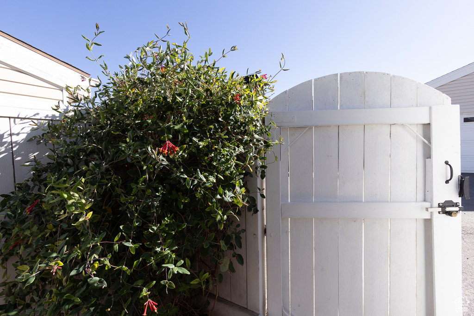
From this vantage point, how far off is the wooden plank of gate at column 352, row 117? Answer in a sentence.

From where the picture was taken, the wooden plank of gate at column 352, row 117 is about 144.7 cm away.

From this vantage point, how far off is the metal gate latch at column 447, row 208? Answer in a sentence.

From where the picture was taken, the metal gate latch at column 447, row 208 is about 142.7 cm away.

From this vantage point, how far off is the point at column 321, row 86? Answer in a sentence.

From where the picture was taken, the point at column 321, row 86 is about 147.7 cm away.

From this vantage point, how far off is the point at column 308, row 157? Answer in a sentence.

From where the picture was taken, the point at column 308, row 157 is about 149.8 cm away.

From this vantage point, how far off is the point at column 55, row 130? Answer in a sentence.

From where the picture was taken, the point at column 55, row 130 is about 123.5 cm away.

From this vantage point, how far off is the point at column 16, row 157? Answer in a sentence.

From where the picture was taken, the point at column 16, row 157 is about 128.0 cm away.

